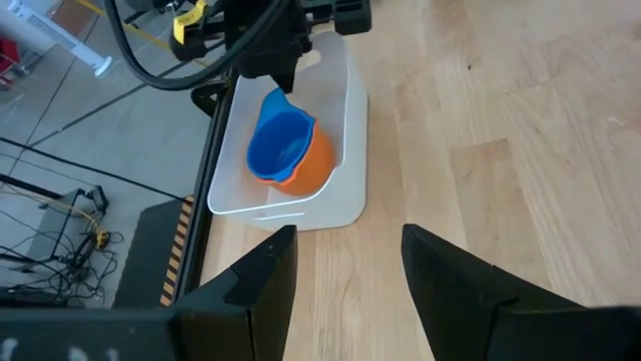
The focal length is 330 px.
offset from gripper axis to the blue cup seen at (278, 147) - left 0.060 meters and down 0.030 meters
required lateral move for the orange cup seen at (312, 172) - left
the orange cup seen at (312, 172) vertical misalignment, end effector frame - down 0.044 meters
